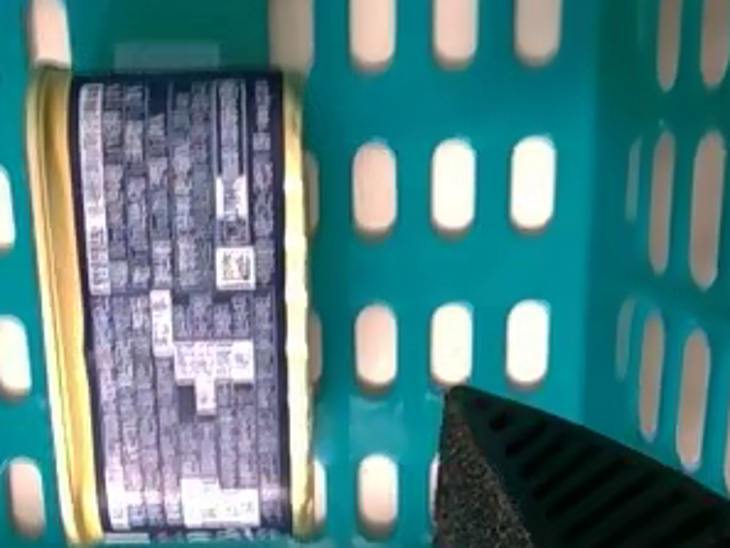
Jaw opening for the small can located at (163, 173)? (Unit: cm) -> 5.2 centimetres
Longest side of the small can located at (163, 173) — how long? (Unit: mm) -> 92 millimetres
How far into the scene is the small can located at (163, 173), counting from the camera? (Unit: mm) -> 178 millimetres
